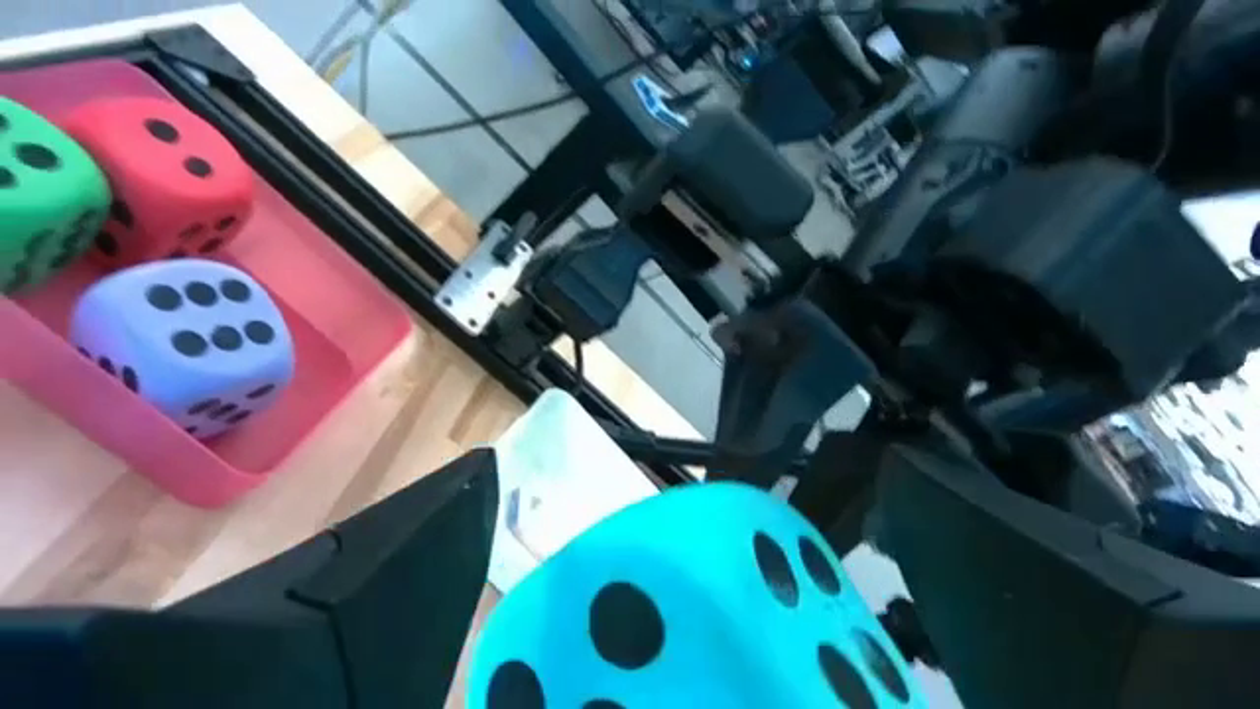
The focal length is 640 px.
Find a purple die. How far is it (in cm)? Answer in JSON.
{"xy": [178, 323], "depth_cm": 33.2}
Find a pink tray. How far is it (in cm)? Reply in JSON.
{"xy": [347, 322], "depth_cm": 50.9}
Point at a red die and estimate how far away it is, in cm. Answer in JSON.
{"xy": [178, 170], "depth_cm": 38.0}
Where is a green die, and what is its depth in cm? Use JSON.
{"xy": [54, 188], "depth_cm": 32.3}
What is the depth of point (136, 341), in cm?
31.6
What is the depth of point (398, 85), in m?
2.403
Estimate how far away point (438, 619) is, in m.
0.082
